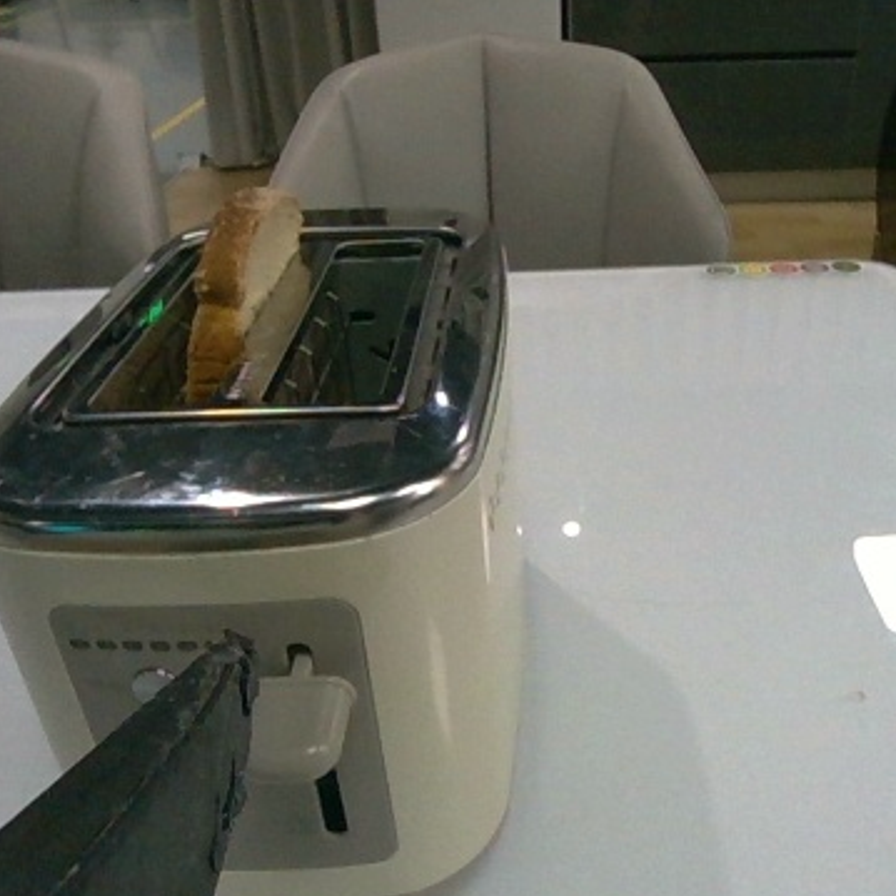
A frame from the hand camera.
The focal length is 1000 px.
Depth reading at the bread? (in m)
0.334 metres

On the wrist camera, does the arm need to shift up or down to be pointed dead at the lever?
down

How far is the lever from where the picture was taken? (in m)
0.257 metres

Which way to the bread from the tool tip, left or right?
left

